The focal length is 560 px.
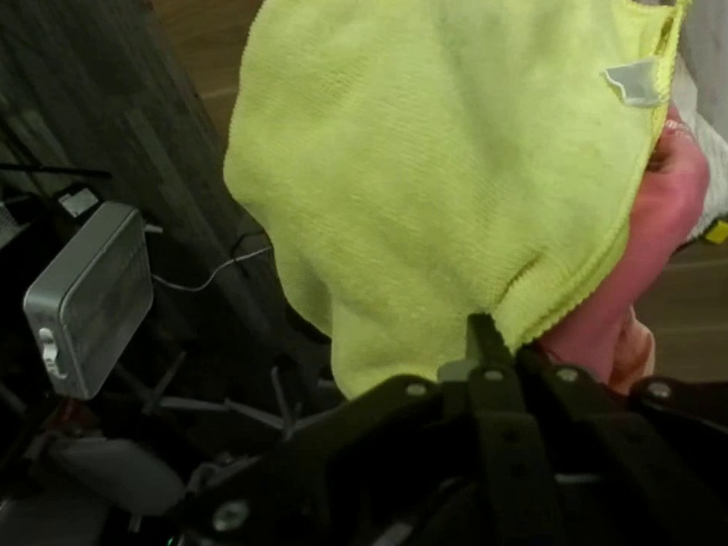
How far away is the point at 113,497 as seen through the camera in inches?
91.95

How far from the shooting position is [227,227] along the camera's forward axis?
1.983 metres

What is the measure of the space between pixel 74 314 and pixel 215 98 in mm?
1132

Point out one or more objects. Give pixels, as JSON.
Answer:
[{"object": "yellow cloth", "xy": [428, 166]}]

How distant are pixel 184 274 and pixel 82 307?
1.632ft

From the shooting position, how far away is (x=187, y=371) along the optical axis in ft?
8.647

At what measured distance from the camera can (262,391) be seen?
264.3cm

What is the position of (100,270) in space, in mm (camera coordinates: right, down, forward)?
(-815, -8, 1784)

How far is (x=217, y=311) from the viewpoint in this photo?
2.311m

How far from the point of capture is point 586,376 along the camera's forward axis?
4.91 inches

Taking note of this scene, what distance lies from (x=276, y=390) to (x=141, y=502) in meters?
0.682

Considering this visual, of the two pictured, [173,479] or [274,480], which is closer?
[274,480]

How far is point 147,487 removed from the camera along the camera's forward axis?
2249 mm

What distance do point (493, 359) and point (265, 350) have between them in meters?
2.356

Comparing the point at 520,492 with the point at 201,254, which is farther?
the point at 201,254

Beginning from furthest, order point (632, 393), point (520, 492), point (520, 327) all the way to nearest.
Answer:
point (520, 327), point (632, 393), point (520, 492)

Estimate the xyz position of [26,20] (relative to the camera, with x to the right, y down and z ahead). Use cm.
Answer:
(-93.1, -70.0, 161.0)

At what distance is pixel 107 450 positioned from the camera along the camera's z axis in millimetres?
2135
